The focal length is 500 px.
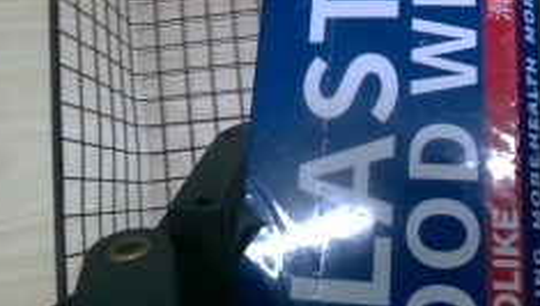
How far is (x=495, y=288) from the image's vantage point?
0.218 ft

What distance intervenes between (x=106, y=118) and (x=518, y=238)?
0.222 meters

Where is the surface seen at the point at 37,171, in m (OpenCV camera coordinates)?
(-0.111, 0.008, 0.261)

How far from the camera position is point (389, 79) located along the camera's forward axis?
0.076 metres

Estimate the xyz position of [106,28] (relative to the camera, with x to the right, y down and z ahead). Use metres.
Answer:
(-0.079, -0.062, 0.257)

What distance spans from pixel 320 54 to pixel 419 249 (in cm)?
3.4

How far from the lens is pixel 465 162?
0.232ft

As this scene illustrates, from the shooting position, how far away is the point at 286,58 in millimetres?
80

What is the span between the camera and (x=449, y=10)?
7.6 cm

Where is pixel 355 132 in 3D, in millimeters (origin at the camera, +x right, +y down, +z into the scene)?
(13, -3, 75)

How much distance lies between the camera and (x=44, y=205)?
0.260m

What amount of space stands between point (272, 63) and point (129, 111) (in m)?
0.187

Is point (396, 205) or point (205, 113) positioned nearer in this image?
point (396, 205)

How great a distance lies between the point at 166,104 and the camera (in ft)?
0.835

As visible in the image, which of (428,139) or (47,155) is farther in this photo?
(47,155)

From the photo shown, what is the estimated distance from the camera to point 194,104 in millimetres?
253

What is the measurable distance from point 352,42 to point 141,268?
0.148ft

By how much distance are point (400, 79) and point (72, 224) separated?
0.221m

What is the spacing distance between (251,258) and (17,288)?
0.222 meters

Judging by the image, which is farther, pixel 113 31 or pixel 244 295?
pixel 113 31

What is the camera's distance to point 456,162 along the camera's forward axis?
7.1 centimetres
